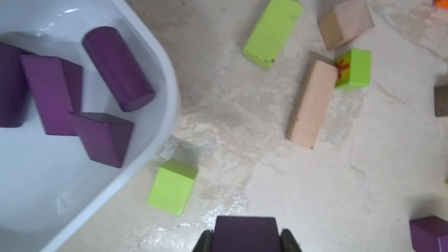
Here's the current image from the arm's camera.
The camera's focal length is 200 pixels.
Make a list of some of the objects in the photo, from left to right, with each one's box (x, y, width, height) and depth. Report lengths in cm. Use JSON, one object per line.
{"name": "purple cylinder", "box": [83, 26, 72, 86], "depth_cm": 15.4}
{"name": "green block", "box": [147, 160, 50, 55], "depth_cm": 15.9}
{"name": "brown wooden block", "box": [286, 60, 52, 89], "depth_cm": 18.3}
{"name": "green block", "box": [335, 49, 37, 42], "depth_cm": 17.2}

